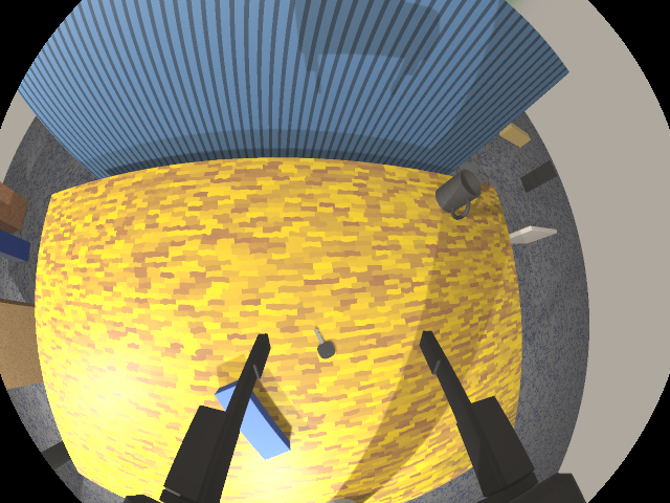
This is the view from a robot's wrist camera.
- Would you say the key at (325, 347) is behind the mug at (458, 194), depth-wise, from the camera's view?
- No.
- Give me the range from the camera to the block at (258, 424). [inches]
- 10.2in.
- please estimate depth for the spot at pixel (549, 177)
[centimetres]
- 138.3cm.
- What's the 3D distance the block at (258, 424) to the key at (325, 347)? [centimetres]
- 17.5cm.
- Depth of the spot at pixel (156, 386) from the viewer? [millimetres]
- 253mm.
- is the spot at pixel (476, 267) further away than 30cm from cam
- Yes.
